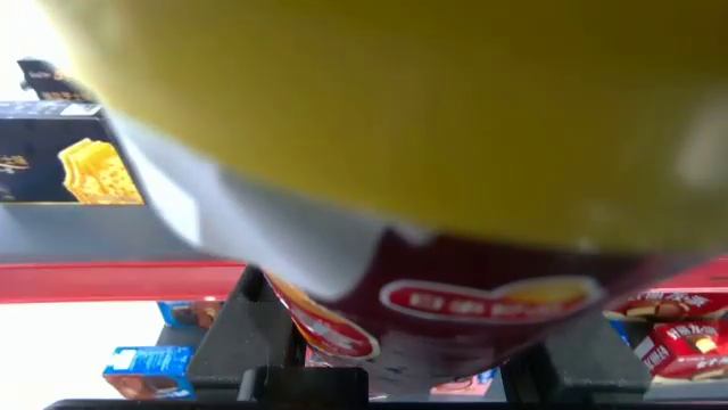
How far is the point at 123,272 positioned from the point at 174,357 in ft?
1.00

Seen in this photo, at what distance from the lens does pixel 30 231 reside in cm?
36.0

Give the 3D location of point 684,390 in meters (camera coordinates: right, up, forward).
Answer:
(0.559, -0.314, 0.685)

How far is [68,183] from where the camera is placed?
1.243 feet

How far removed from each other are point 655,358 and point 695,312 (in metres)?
0.15

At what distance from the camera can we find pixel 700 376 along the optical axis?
0.68 meters

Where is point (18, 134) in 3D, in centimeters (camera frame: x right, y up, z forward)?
(-31.6, 7.0, 34.2)

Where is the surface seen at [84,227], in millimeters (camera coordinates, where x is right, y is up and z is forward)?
(-280, -14, 372)

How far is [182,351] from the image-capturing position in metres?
0.58

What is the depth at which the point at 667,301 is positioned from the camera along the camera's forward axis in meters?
0.71

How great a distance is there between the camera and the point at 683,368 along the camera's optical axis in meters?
0.65

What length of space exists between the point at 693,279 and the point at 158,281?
509 mm

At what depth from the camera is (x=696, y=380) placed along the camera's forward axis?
693mm

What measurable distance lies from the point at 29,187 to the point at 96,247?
112 millimetres

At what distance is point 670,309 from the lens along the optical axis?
2.351ft

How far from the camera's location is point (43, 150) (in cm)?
35.2

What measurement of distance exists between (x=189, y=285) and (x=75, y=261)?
10.0cm
